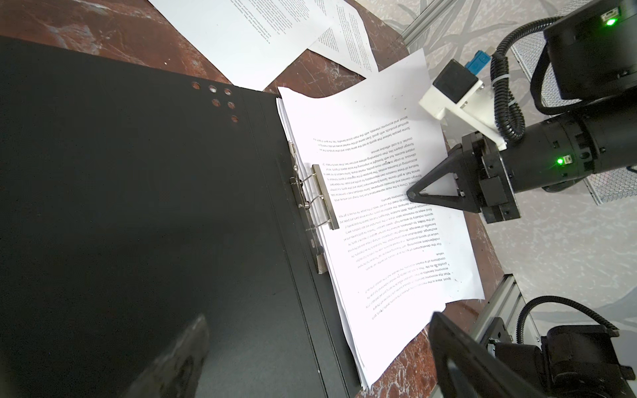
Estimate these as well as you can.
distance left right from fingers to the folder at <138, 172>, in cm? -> 12.7 centimeters to the left.
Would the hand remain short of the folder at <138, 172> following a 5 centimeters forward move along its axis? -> Yes.
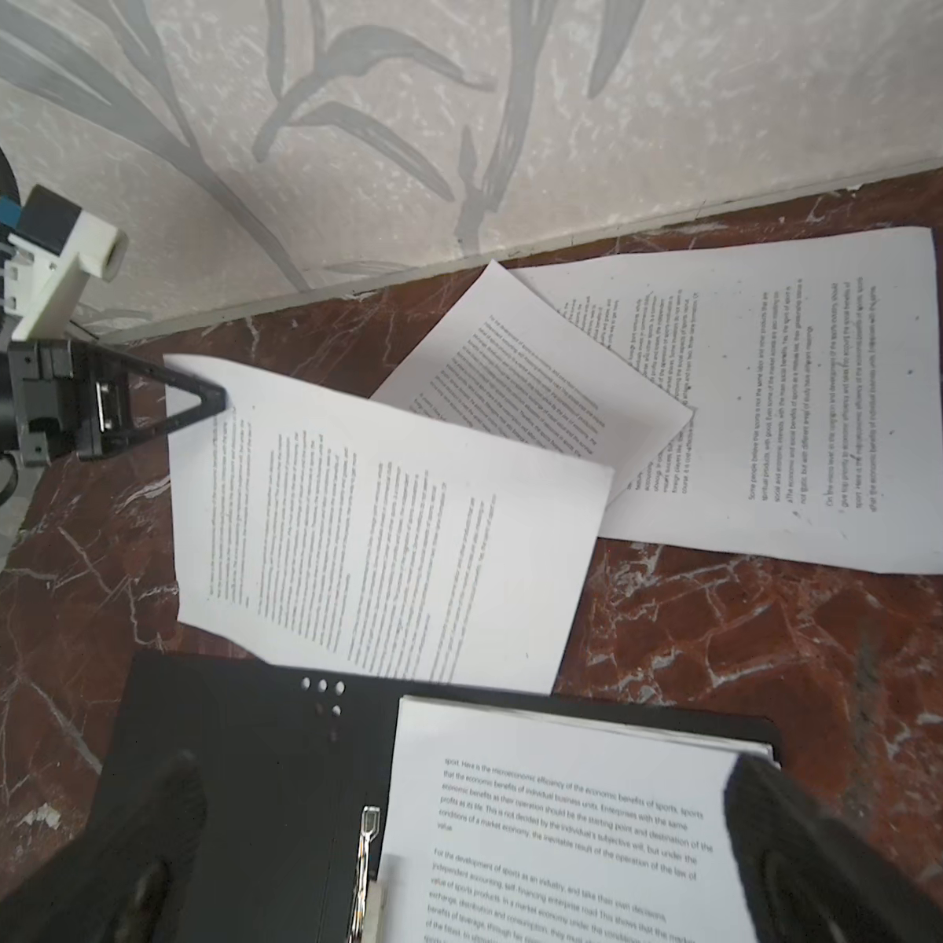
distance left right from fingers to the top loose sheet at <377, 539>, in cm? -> 4.9 centimeters to the left.
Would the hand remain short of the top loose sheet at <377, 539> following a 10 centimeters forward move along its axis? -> Yes.
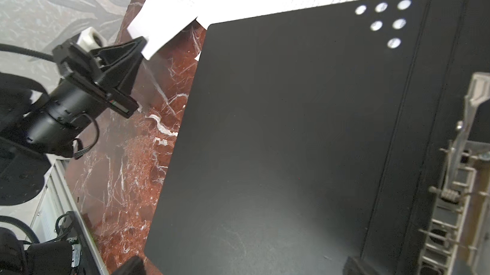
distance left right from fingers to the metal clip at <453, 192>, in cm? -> 12.8 centimeters to the right.
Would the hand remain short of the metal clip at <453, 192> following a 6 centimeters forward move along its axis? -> No.
